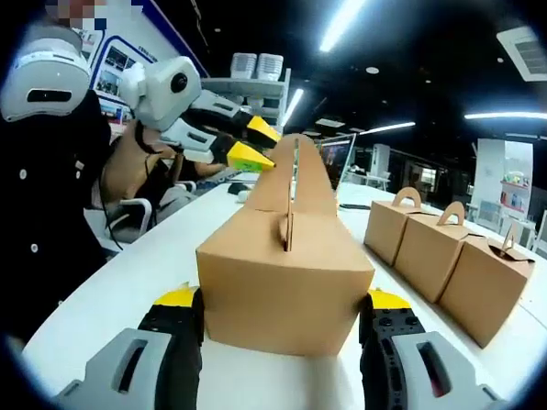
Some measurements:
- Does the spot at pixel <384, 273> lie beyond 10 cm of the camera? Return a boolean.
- True
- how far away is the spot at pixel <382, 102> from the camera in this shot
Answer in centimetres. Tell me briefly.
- The spot at pixel <382, 102> sits about 344.1 cm away.
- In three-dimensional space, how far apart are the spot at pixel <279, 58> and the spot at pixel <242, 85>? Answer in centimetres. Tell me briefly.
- About 61.8 cm.
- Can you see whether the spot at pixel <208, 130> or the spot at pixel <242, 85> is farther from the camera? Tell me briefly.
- Looks like the spot at pixel <242, 85>.
